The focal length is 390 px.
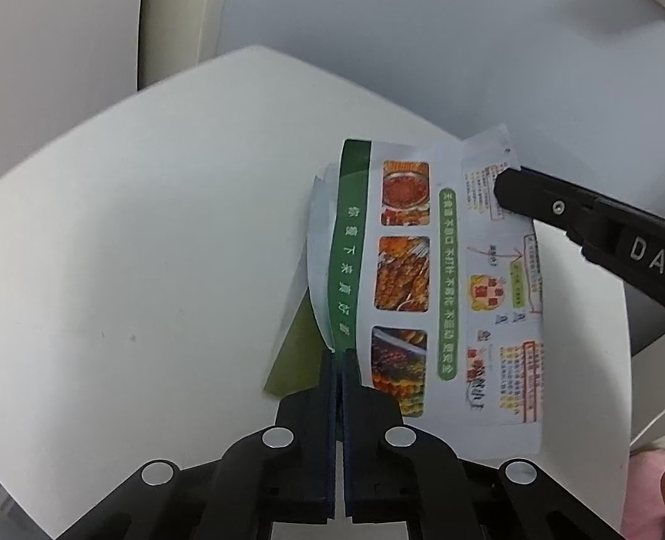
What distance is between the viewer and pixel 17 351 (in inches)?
4.17

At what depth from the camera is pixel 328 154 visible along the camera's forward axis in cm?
21.9

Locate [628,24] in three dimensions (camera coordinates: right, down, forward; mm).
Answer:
(222, -185, 183)

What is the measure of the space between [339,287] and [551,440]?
114 millimetres

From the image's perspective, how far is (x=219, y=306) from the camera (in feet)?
0.467

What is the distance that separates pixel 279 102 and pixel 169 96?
0.245ft

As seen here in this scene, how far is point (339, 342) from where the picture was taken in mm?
143

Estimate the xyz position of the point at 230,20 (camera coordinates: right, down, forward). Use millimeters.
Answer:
(-108, -260, 336)

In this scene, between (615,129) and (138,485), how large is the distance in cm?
36.1

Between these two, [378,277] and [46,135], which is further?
[46,135]

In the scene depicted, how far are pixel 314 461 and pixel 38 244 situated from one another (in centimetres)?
14.7

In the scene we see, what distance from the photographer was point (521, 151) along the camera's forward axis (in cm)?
30.1

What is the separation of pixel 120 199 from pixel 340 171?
0.353ft

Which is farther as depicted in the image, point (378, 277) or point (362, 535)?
point (378, 277)

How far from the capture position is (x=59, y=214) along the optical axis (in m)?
0.147

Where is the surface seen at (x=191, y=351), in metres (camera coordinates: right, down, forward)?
(-0.049, 0.028, 0.128)

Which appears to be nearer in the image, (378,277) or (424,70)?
(378,277)

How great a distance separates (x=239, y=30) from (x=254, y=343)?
1.147 ft

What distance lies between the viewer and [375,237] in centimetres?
16.6

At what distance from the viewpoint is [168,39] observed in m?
0.339

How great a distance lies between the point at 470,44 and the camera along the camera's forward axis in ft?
0.861

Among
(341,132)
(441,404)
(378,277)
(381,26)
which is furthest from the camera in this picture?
(381,26)

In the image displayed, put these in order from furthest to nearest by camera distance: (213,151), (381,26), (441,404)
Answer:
(381,26)
(213,151)
(441,404)
